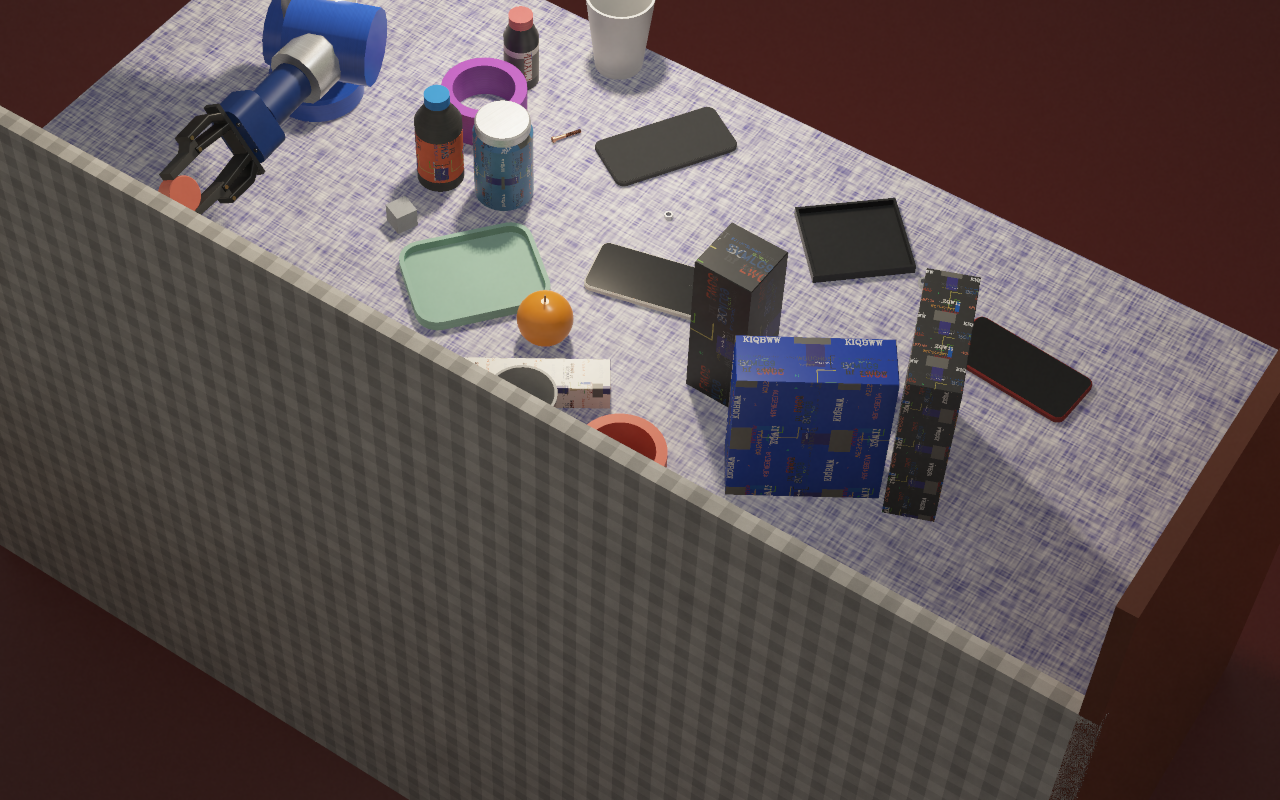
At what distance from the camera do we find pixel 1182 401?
8.591 ft

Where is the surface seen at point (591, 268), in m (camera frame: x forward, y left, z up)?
(2.704, 0.056, 0.152)

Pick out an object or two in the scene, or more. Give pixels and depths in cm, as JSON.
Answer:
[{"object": "box", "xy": [732, 305], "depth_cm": 246.2}, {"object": "phone", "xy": [665, 146], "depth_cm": 282.7}]

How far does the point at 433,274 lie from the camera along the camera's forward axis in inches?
106.21

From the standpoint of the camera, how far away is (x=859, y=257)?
2.73 m

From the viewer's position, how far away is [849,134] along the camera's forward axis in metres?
3.73

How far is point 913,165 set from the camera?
12.109 ft

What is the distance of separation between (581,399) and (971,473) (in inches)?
17.05

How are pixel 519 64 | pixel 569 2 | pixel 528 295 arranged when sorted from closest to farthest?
pixel 528 295
pixel 519 64
pixel 569 2

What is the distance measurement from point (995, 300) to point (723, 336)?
1.238 feet

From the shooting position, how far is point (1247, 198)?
3.67m

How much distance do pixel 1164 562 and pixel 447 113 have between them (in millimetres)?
1138

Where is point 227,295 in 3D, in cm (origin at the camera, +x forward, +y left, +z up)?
(235.0, 41.4, 10.5)

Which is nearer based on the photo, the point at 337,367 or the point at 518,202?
the point at 337,367

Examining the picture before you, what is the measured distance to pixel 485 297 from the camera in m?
2.68

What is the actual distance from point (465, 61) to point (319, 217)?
27.5cm

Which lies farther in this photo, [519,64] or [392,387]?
[519,64]

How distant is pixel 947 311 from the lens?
2.40m
